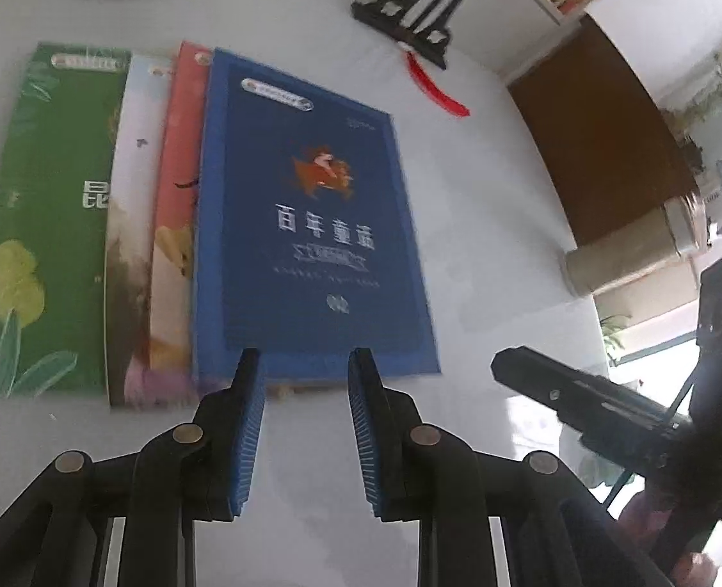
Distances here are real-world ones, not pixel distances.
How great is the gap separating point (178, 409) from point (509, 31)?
72.1 centimetres

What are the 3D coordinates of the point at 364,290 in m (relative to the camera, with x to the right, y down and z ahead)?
(0.002, -0.002, 0.241)

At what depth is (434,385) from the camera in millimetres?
275

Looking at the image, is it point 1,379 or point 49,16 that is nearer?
point 1,379

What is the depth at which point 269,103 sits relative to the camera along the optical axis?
239mm

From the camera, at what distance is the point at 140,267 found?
168mm

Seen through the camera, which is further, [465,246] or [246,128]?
[465,246]

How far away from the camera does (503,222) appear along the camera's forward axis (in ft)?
1.383

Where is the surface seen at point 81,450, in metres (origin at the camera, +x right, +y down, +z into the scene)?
(-0.119, 0.074, 0.132)

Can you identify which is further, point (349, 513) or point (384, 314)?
point (384, 314)

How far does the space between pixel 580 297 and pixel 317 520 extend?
18.33 inches

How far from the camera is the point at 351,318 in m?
0.228

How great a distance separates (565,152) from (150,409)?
0.690 meters

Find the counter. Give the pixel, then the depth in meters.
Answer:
[488,191], 0.425 meters

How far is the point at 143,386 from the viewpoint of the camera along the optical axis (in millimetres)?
154

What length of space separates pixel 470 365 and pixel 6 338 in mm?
307

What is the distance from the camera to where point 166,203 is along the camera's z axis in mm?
180

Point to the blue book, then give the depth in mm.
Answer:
(308,229), 228 mm

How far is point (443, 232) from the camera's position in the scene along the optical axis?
0.340m
